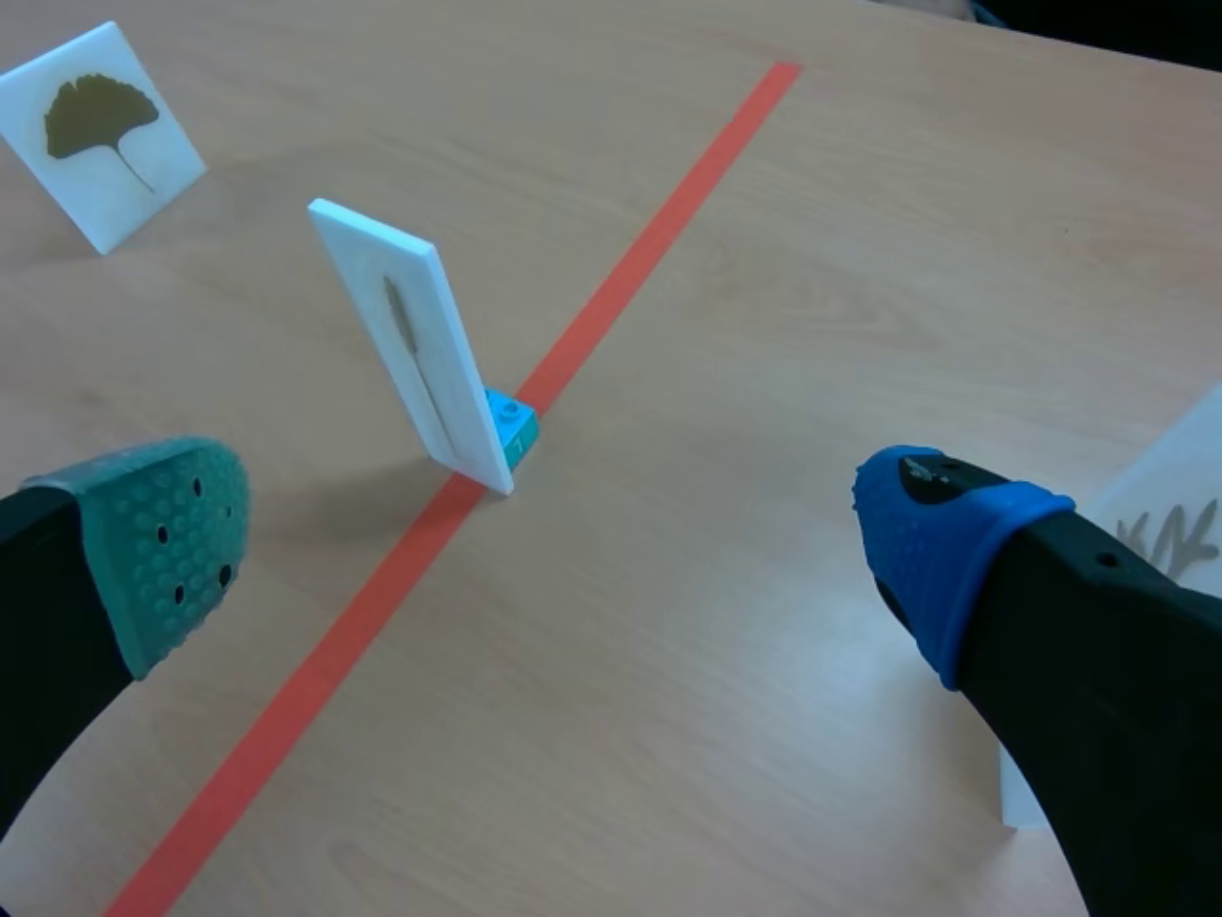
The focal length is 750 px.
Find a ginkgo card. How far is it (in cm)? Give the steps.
Pixel: (105, 130)
Endpoints: (39, 178), (152, 84)
Apparent span = sqrt((152 - 39)**2 + (178 - 84)**2) = 147 px
Real span ~ 8.5 cm
Depth = focal length * real span / apparent span = 750 * 8.5 / 147 = 43.4 cm
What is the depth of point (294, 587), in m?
0.336
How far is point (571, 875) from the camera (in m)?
0.271
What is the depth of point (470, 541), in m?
0.343
